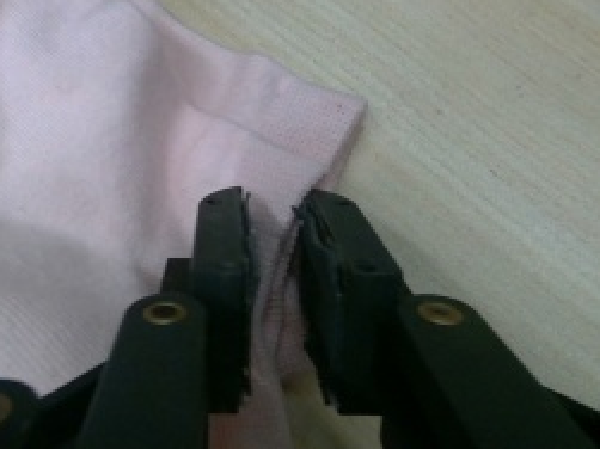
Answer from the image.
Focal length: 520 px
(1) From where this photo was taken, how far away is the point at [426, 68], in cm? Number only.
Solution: 13.0
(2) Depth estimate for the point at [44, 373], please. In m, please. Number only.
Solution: 0.088
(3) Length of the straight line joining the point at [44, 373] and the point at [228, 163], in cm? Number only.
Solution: 5.3
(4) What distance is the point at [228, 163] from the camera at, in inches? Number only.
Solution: 4.2
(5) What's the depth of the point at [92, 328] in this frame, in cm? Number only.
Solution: 9.2
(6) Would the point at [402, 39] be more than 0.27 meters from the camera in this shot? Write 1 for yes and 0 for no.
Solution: 0
